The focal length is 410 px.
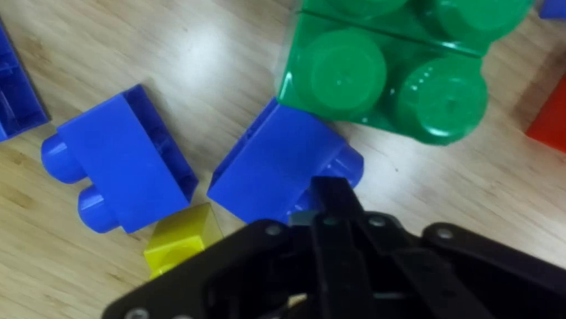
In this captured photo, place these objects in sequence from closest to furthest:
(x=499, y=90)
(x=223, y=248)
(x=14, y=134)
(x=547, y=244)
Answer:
1. (x=223, y=248)
2. (x=14, y=134)
3. (x=499, y=90)
4. (x=547, y=244)

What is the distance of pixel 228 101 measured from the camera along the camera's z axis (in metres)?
0.215

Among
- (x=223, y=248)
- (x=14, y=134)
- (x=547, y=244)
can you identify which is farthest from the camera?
(x=547, y=244)

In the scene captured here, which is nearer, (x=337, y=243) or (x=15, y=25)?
(x=337, y=243)

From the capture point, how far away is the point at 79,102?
0.211 m

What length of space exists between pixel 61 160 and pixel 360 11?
0.509 feet

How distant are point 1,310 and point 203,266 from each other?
0.230m

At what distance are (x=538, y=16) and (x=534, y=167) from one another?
0.266 ft

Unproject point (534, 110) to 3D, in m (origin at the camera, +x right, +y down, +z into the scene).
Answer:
(0.132, -0.026, 0.222)

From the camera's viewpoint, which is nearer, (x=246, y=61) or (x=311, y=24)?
(x=311, y=24)

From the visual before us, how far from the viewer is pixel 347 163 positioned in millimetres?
195

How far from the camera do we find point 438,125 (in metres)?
0.119

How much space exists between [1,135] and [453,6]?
19.2cm

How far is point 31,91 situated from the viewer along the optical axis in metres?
0.204

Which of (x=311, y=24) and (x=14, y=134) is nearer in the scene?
(x=311, y=24)

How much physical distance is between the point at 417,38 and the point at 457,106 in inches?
0.96

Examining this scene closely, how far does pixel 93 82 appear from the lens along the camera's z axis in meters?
0.208

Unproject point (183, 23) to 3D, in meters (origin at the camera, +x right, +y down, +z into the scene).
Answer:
(-0.050, -0.068, 0.200)

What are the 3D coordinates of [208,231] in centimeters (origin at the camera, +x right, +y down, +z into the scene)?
(-3.9, 3.8, 21.2)

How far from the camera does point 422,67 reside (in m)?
0.117

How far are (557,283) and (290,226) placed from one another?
73 millimetres

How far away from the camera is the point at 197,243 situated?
0.197 m

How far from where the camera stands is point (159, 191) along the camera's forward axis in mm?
196
